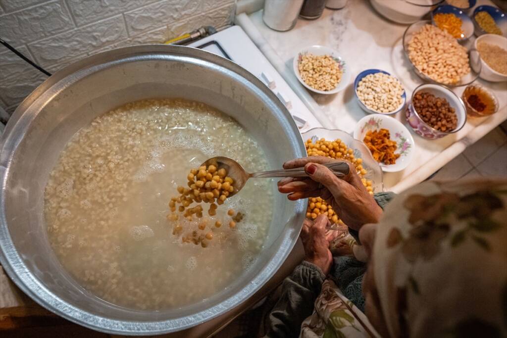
Tell me the distance from the viewpoint to the bowl of chickpea at (341, 152). Measure in metres. Roughly is fine. Digits only. -> 0.72
The bowl of chickpea at (341, 152) to the glass bowl of white bean at (439, 56), how far in metres? Roughly is fine. Digits only. -> 0.38
depth of the metal ladle
Measure in metres. Roughly is fine. Digits only. -> 0.59
closer to camera: the spot at pixel (95, 239) or the spot at pixel (216, 25)? -> spot at pixel (95, 239)
Camera-to-glass bowl of white bean at (439, 56) range in metres? Roughly is fine. Digits only. -> 0.90
Which is farther away in this picture, the spot at pixel (455, 200) or the spot at pixel (177, 233)? -> spot at pixel (177, 233)
